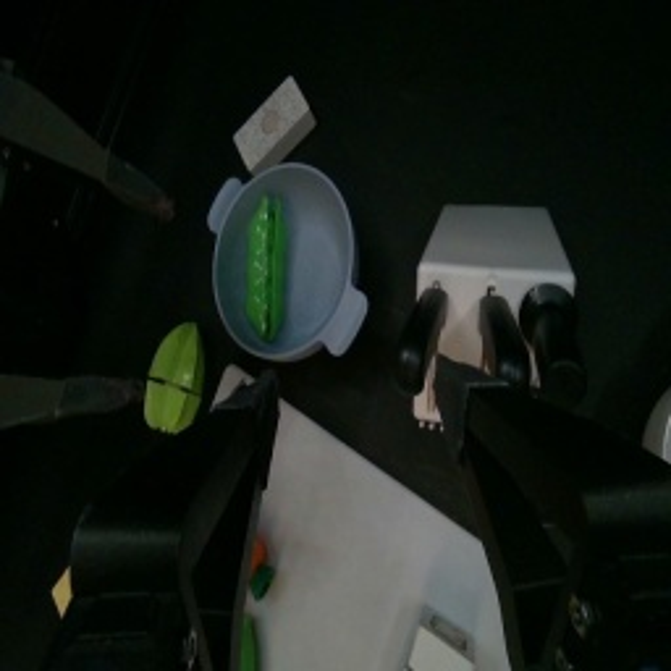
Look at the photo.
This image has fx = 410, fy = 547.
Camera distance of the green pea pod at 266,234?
About 359 mm.
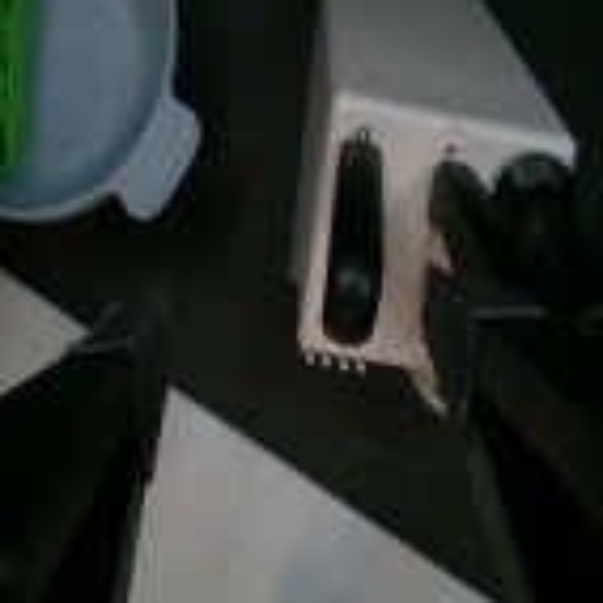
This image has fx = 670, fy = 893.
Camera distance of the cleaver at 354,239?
About 154 mm.
